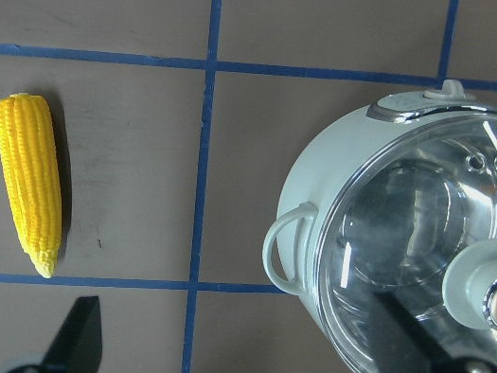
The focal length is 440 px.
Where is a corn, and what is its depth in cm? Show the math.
Pixel: (22, 116)
Edges: (19, 93), (45, 276)
Size in the image = √((45 - 19)² + (276 - 93)²) = 185 px
Actual size ≈ 18.3 cm
Distance = focal length × actual size / size in the image = 440 × 18.3 / 185 = 43.5 cm
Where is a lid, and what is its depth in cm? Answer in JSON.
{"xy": [417, 206], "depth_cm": 43.3}
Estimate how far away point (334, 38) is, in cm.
44.1
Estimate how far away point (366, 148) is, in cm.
34.0
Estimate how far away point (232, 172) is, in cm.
45.9
